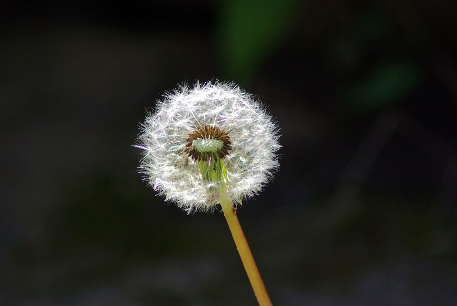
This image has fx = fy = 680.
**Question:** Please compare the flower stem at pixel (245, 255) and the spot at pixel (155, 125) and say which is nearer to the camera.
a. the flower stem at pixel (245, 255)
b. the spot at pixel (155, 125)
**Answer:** a

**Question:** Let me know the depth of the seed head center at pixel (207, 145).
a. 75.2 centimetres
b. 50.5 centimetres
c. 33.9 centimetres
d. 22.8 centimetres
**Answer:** d

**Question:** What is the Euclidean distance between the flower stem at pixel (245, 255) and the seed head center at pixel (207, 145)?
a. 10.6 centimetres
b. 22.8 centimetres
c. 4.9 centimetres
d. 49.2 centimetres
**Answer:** c

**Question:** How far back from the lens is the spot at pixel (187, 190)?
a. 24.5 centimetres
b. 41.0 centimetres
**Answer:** a

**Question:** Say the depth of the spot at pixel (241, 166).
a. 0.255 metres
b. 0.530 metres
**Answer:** a

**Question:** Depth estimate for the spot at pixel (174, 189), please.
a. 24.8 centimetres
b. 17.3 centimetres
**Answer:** a

